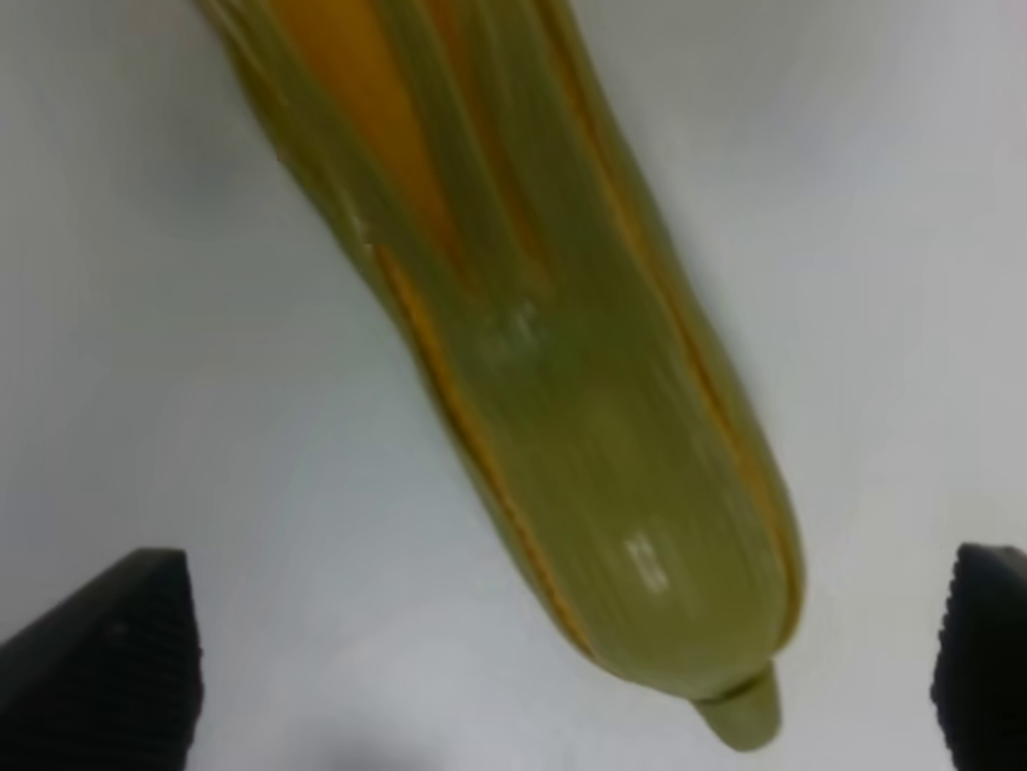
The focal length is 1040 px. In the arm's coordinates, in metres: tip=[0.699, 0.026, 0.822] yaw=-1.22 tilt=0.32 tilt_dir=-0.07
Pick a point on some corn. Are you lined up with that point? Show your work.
Corn: at (572, 390)
Going straight down, the gripper lands at: (540, 527)
Gap right in the picture ≈ 0.005 m
Gap up in the picture ≈ 0.022 m
Picture right, in the arm's axes = (cos(yaw), sin(yaw)) = (cos(-1.22), sin(-1.22)) = (0.344, -0.939)
Picture up, in the arm's axes = (-sin(yaw), cos(yaw)) = (0.939, 0.344)
Move = gap right × picture right + gap up × picture up = 0.005 × (0.344, -0.939) + 0.022 × (0.939, 0.344) = (0.022, 0.003) m
Goal = tip + move = (0.699, 0.026) + (0.022, 0.003) = (0.721, 0.029) m
Distance to move = √(0.022² + 0.003²) = 0.022 m
Lined up (within 0.02 m)? 0.022 ≥ 0.02, so no
